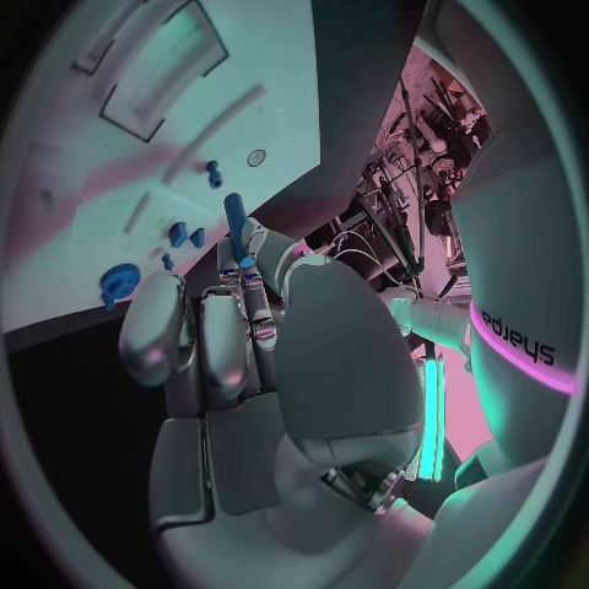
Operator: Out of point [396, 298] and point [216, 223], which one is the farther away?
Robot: Point [396, 298].
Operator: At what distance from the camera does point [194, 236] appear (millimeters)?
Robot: 210 mm.
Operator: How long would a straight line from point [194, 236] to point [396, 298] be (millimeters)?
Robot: 515 mm.
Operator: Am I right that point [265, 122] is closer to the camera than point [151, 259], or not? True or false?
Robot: True.
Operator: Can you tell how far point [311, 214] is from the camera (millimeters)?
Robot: 466 mm.
